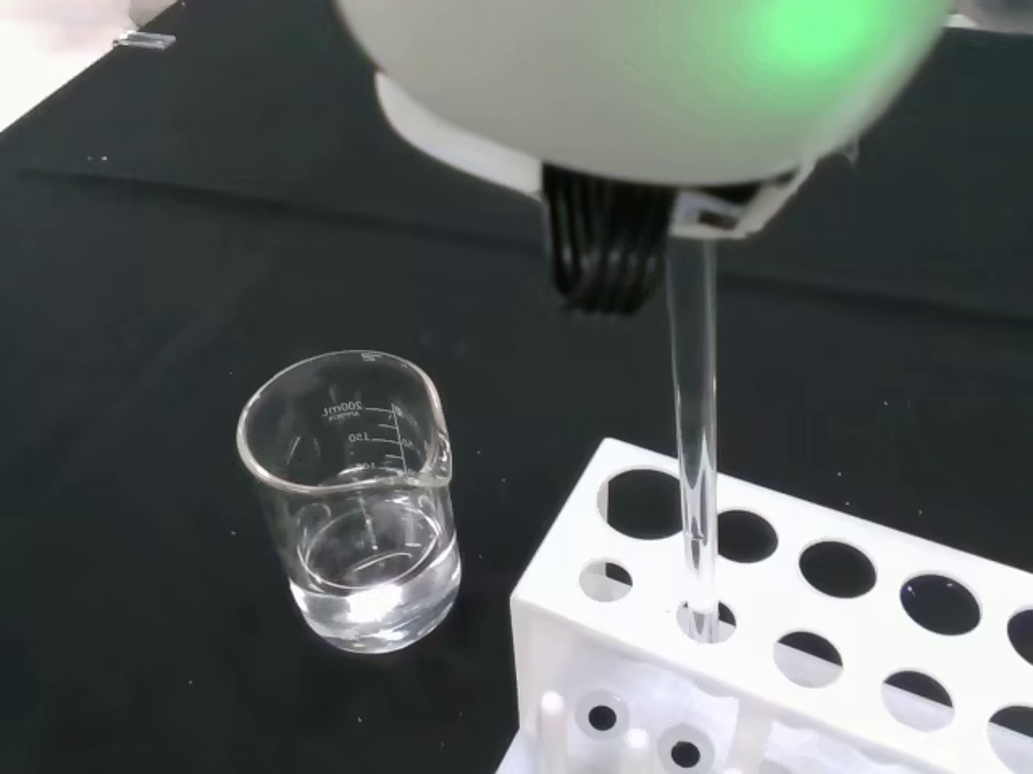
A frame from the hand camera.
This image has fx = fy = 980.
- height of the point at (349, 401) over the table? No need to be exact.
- It's 77 mm up.
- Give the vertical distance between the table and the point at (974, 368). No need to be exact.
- It's 0 mm up.
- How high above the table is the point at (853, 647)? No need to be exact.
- It's 88 mm up.
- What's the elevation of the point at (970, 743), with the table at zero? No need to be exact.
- Its height is 90 mm.
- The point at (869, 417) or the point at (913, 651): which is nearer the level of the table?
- The point at (869, 417) is lower.
